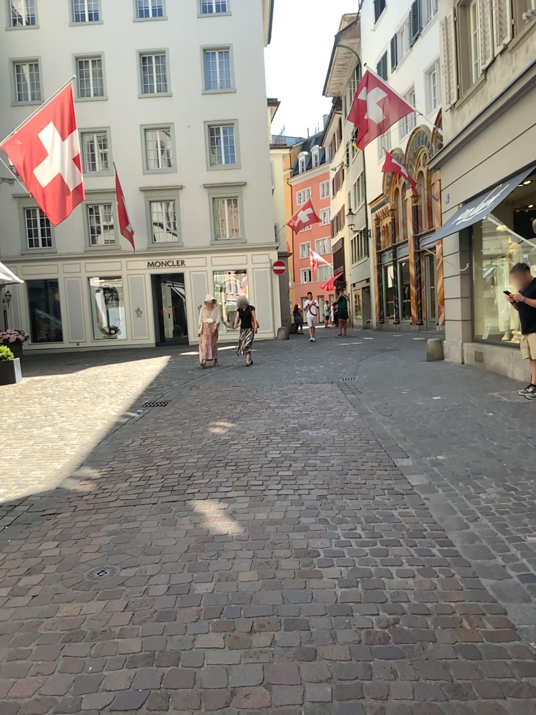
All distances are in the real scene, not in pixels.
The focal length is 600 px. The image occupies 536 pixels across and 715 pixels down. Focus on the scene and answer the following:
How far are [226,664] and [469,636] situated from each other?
0.95 m

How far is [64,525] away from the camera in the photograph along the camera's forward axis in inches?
147

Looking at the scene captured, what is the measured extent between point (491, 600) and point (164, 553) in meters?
1.63

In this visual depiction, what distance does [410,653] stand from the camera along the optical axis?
2.21 m

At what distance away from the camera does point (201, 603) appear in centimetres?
261

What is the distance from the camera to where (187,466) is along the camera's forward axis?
4.86 metres

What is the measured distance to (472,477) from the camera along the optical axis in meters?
4.28

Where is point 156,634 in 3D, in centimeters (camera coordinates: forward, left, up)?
(239, 45, -112)

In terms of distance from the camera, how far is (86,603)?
2.69 m

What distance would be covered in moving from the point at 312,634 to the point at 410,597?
0.53 metres

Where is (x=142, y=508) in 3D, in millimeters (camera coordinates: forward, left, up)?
(3924, 834, -1006)

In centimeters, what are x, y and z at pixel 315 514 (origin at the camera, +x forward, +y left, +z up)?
(368, -29, -98)

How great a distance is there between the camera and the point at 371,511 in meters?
3.71

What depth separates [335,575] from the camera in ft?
9.30

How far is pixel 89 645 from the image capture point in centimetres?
235
